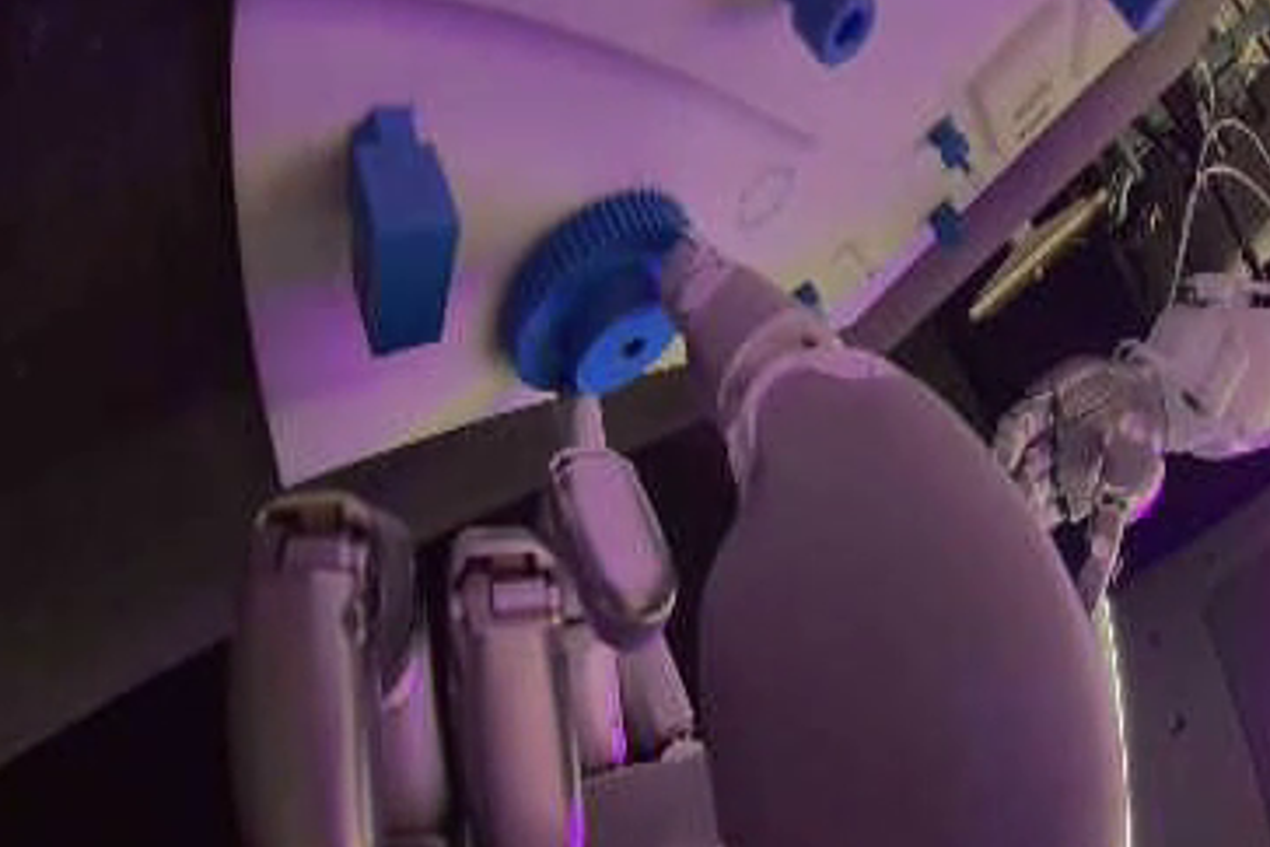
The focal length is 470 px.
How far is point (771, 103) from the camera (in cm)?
10.1
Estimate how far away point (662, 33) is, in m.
0.068
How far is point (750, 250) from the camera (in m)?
0.174
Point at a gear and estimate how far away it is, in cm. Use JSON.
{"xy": [596, 295], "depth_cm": 11.3}
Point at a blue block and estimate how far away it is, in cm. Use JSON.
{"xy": [407, 225], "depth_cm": 5.2}
